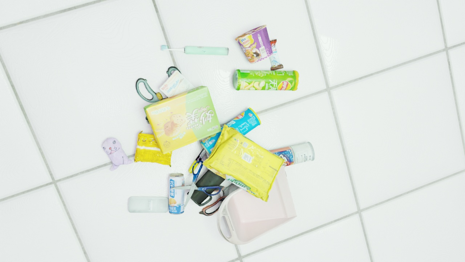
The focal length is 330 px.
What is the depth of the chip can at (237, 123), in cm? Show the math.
Edges: (204, 149), (257, 114)
True size across the line of sight ≈ 21.6 cm
Apparent size = √((257 − 204)² + (149 − 114)²) = 64 px
Distance = focal length × true size / apparent size = 330 × 21.6 / 64 = 111.4 cm
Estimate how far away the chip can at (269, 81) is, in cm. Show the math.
Edges: (232, 79), (298, 80)
True size across the line of sight ≈ 22.5 cm
Apparent size = √((298 − 232)² + (80 − 79)²) = 66 px
Distance = focal length × true size / apparent size = 330 × 22.5 / 66 = 112.5 cm
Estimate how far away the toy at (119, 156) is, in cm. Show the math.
Edges: (110, 137), (121, 165)
True size across the line of sight ≈ 9.9 cm
Apparent size = √((121 − 110)² + (165 − 137)²) = 30 px
Distance = focal length × true size / apparent size = 330 × 9.9 / 30 = 108.9 cm
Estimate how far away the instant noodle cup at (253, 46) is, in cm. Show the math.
Edges: (235, 39), (266, 25)
True size across the line of sight ≈ 11.2 cm
Apparent size = √((266 − 235)² + (39 − 25)²) = 34 px
Distance = focal length × true size / apparent size = 330 × 11.2 / 34 = 108.7 cm
